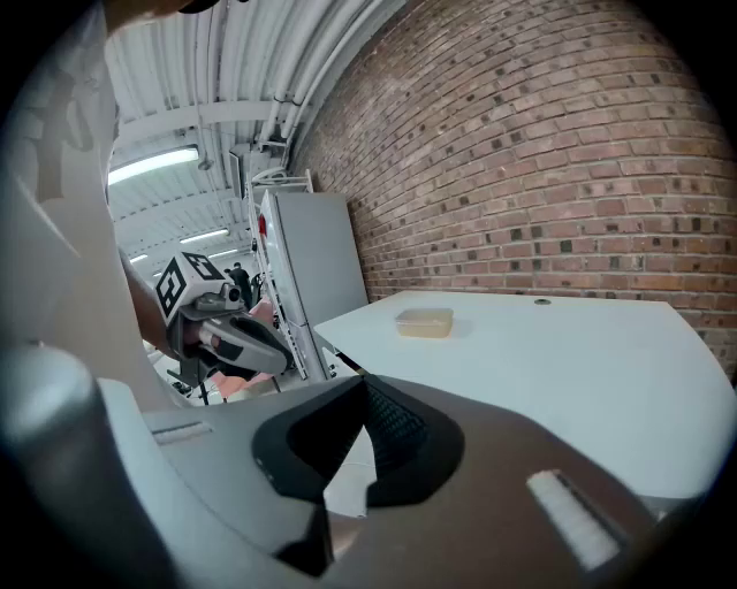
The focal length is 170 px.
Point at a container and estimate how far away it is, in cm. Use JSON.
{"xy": [425, 324], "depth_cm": 44.4}
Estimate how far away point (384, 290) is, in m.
1.247
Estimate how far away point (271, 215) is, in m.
0.890
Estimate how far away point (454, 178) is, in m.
0.628
